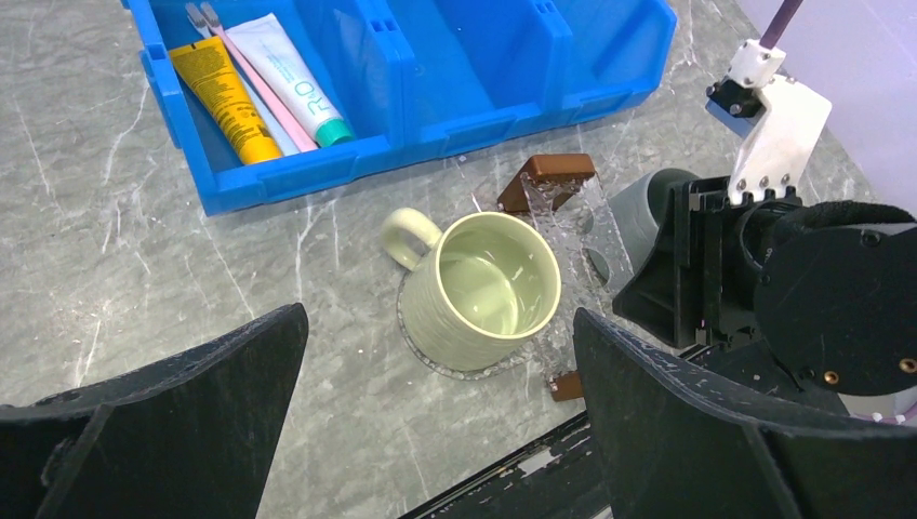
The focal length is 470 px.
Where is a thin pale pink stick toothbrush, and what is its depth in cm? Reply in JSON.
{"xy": [288, 121], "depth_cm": 39.5}
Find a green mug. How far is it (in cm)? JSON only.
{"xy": [482, 283], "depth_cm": 40.4}
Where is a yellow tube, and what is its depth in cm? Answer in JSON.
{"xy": [201, 62], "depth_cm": 38.5}
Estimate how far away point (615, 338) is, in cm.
11.1
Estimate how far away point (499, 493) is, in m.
0.346
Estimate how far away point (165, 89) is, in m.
0.267
